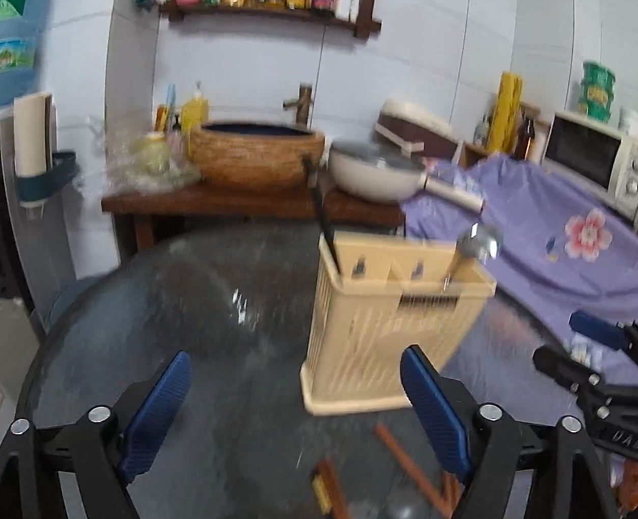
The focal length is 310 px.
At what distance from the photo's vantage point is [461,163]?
126.8cm

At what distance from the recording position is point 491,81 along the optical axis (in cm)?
109.3

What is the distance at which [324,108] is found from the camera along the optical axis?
1.062 meters

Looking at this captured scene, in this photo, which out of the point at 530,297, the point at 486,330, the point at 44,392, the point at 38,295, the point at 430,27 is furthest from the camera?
the point at 430,27

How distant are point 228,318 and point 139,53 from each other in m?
0.876

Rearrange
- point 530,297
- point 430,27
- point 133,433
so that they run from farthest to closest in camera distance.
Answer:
point 430,27
point 530,297
point 133,433

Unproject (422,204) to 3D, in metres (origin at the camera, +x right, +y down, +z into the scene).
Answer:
(0.293, -0.154, 0.847)

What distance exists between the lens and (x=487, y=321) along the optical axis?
456 mm

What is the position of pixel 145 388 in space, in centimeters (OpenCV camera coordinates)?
(-5.2, 3.9, 7.9)

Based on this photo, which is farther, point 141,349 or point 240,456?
point 141,349

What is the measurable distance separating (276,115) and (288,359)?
0.954 meters

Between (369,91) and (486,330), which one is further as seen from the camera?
(369,91)

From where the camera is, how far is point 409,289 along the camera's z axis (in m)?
0.208

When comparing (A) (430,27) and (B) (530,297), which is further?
(A) (430,27)

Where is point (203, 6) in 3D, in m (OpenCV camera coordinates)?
(-0.348, -0.812, 0.702)

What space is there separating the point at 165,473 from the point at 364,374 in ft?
0.637

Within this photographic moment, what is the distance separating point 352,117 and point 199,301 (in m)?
0.968

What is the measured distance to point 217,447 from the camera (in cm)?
22.7

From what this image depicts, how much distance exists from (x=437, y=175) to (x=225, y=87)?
2.516 feet

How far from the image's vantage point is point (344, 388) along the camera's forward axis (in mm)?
266

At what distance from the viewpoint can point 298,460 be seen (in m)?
0.232

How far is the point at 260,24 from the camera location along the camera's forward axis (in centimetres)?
85.0

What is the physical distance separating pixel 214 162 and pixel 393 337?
0.646 metres
